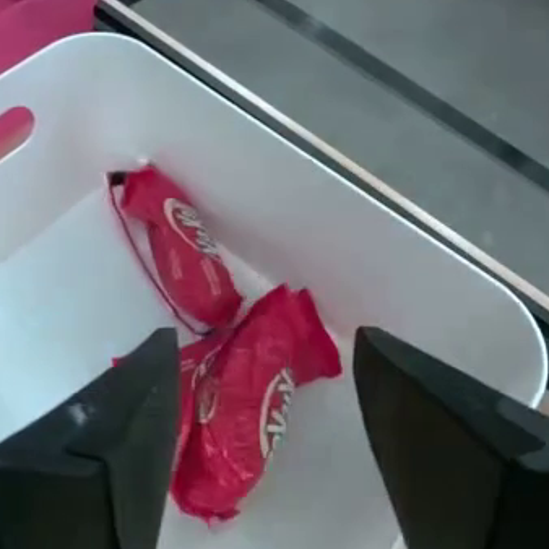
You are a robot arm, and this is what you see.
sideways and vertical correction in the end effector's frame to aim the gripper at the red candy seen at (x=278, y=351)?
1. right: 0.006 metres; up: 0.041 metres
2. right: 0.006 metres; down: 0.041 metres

2.

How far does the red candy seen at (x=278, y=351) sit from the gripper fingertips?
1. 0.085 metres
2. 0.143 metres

1.

